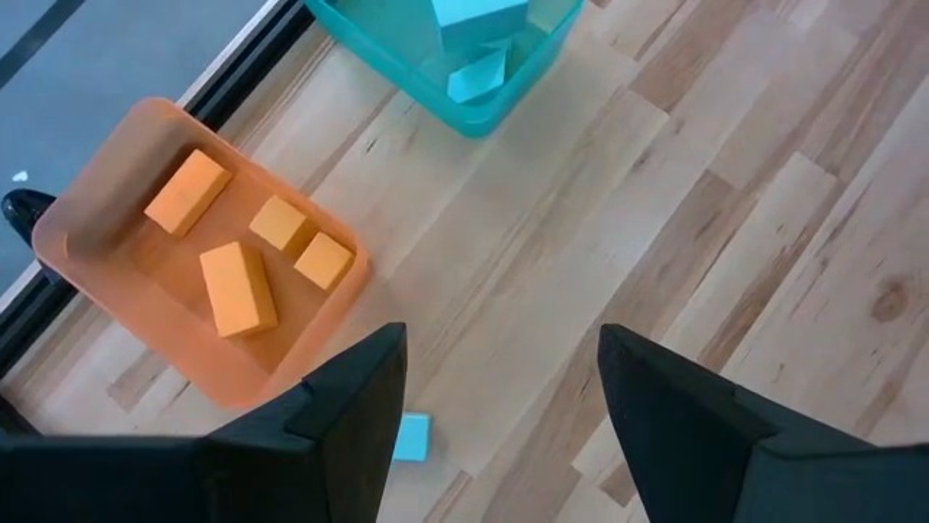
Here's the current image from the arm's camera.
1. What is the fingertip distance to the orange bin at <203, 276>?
Something like 28.0 cm.
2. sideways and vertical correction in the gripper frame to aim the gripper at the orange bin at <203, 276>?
You'd move 18.9 cm left and 6.0 cm down.
